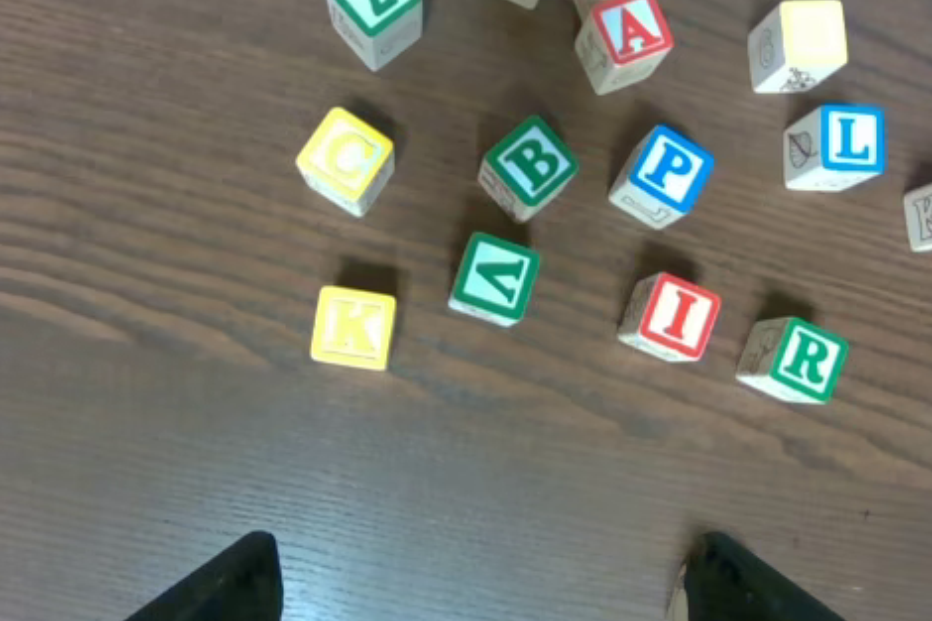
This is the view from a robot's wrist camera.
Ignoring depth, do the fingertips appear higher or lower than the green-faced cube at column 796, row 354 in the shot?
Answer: Lower
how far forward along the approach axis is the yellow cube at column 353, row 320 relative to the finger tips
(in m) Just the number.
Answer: 0.165
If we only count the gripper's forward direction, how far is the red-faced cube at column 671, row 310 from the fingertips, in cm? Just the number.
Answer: 18.0
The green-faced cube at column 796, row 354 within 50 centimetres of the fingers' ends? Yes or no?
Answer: Yes
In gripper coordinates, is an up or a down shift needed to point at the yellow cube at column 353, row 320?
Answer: down
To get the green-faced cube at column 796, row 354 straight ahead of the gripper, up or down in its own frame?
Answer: down
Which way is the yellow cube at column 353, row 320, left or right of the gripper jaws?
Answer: left
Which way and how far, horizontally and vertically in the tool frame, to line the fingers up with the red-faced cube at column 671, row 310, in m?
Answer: 0.081 to the right and 0.036 down
